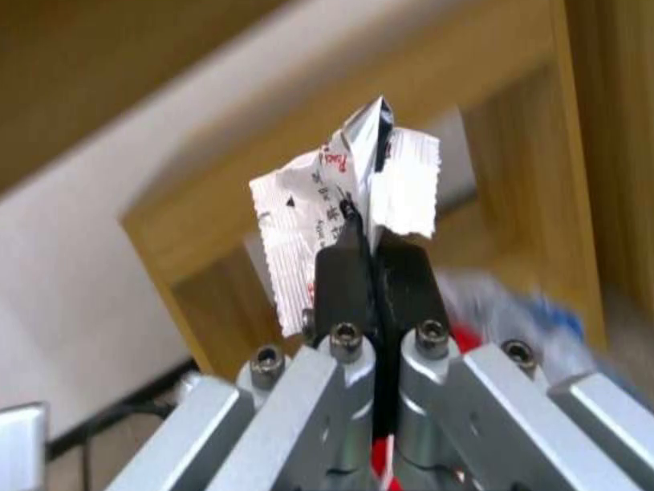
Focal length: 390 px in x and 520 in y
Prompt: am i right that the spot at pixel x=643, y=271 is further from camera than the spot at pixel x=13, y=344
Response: No

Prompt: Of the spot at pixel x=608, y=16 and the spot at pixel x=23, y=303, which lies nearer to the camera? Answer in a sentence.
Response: Between the spot at pixel x=608, y=16 and the spot at pixel x=23, y=303, the one more in the foreground is the spot at pixel x=608, y=16.

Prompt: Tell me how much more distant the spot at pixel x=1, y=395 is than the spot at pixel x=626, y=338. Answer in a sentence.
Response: Relative to the spot at pixel x=626, y=338, the spot at pixel x=1, y=395 is further back by 520 mm.

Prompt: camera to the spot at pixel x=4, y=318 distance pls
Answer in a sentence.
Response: Relative to the camera, the spot at pixel x=4, y=318 sits at a depth of 1101 mm.

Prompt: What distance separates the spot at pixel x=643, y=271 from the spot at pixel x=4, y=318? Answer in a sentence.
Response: The 3D distance between the spot at pixel x=643, y=271 and the spot at pixel x=4, y=318 comes to 1519 mm.

